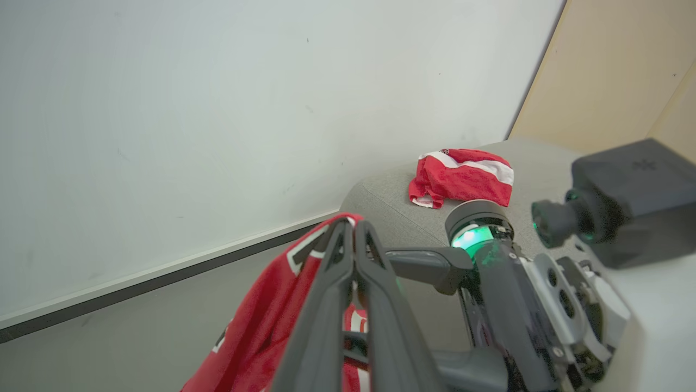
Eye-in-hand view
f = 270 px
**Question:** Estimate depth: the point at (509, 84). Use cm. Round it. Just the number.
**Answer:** 129

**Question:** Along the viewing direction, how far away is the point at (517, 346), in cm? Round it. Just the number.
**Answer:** 12

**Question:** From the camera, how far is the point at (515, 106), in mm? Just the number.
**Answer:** 1460

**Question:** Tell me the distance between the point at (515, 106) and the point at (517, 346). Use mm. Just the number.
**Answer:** 1716

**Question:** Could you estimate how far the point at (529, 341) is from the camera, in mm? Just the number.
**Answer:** 116

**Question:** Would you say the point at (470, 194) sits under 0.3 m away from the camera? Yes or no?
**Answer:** No.

